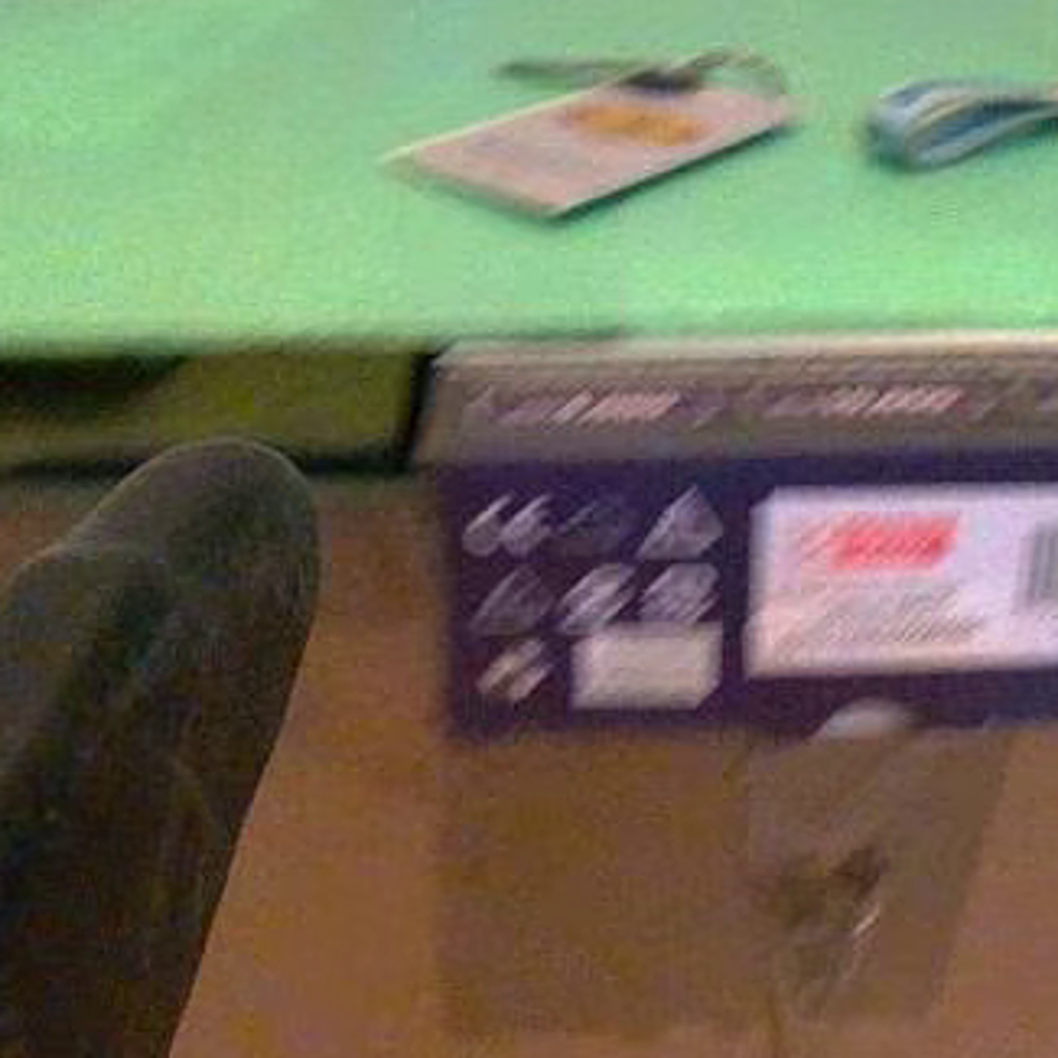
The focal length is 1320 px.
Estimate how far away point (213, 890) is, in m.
0.081
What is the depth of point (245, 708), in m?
0.086
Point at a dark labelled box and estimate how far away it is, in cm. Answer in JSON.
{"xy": [802, 535], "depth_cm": 19.3}
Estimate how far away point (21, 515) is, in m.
0.269
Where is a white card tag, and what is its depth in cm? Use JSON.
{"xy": [577, 148], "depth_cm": 29.0}
